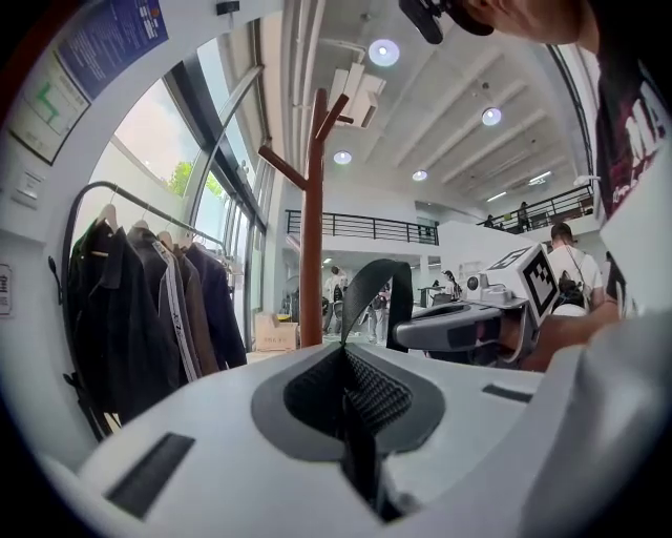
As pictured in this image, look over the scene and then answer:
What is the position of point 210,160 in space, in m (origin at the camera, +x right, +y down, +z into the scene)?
(-1.149, -0.970, 1.037)

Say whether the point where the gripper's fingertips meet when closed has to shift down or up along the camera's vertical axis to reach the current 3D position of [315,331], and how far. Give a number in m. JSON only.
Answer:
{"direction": "down", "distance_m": 0.036}

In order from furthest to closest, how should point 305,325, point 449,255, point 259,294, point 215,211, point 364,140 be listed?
point 449,255
point 364,140
point 259,294
point 215,211
point 305,325

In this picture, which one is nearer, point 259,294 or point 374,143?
point 259,294

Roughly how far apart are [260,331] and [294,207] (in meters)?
3.67

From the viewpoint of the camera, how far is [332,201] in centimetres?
488.8

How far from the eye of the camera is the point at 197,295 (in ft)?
1.63

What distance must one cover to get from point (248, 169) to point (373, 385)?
8.711ft

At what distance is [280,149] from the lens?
10.511 ft

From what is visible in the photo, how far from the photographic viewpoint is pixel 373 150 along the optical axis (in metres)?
4.32

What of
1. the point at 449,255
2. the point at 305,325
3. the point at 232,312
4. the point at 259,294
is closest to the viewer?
the point at 305,325

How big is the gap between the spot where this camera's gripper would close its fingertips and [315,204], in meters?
0.19

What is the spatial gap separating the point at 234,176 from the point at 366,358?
2288 mm

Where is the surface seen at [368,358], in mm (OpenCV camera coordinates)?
(16, 50, 78)

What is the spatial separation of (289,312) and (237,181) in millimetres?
2791

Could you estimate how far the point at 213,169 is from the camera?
121.7 cm

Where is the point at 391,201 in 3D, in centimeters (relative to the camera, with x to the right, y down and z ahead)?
(189.7, -236.1, 524.9)

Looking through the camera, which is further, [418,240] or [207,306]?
[418,240]

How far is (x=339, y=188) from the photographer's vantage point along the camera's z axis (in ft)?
16.20

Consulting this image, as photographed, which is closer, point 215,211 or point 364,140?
point 215,211

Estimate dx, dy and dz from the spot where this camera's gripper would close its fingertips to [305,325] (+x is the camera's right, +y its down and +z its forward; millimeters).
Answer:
(-53, 27, 99)

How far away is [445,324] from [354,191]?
5.59 m

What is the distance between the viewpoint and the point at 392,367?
66 millimetres

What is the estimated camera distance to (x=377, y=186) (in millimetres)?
5077

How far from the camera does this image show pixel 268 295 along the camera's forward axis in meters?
3.42

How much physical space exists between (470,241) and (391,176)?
148.38 inches

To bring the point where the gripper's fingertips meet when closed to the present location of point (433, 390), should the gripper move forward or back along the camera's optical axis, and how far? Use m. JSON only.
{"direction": "back", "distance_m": 0.066}
